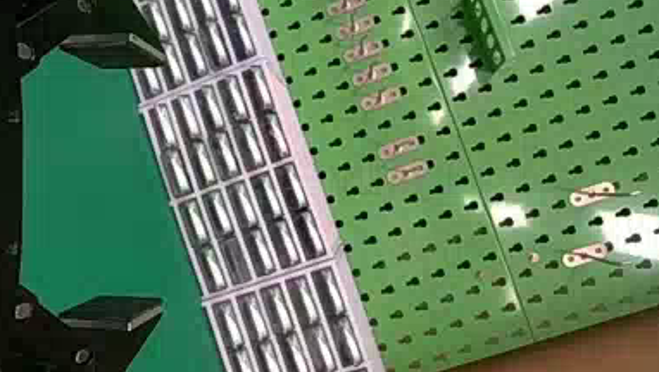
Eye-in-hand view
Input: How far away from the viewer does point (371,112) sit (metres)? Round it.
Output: 0.72 metres.
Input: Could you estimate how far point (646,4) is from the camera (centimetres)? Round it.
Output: 65 centimetres.
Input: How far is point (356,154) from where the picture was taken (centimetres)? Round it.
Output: 72 centimetres.
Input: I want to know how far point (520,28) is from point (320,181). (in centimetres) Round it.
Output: 47 centimetres.
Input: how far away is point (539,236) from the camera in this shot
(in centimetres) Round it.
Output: 68 centimetres.
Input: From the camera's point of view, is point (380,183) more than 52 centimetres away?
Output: Yep.
